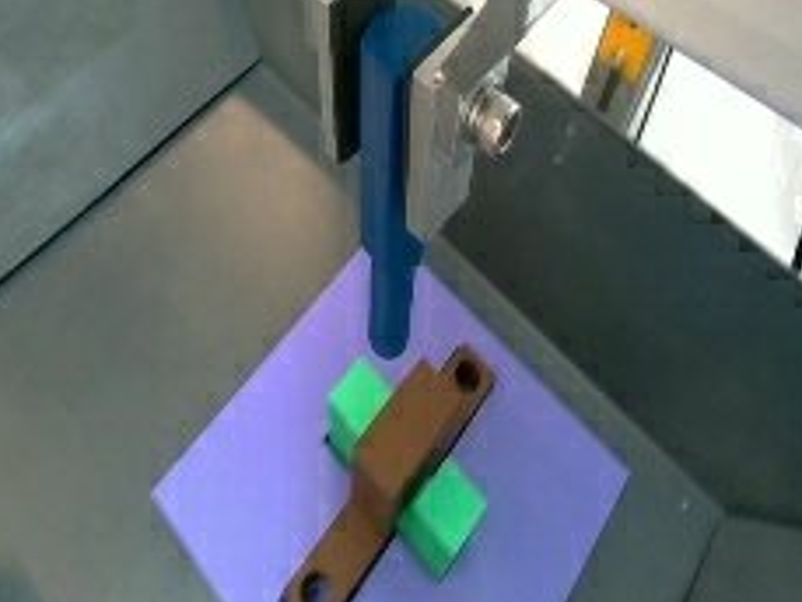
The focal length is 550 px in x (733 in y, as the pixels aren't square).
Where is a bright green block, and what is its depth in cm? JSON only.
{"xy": [446, 509], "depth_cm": 30.7}
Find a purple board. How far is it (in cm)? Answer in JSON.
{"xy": [260, 488], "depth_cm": 36.2}
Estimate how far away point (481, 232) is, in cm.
48.3
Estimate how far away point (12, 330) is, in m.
0.46
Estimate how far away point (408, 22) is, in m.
0.13
